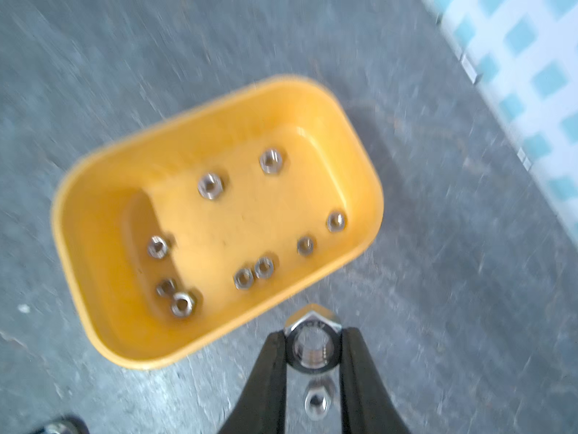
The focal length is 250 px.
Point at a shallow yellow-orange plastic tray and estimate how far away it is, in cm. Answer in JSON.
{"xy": [129, 196], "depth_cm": 24.9}
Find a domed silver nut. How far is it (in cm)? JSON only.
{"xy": [314, 325], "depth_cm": 9.3}
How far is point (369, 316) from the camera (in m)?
0.26
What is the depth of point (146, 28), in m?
0.29
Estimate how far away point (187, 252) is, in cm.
25.0
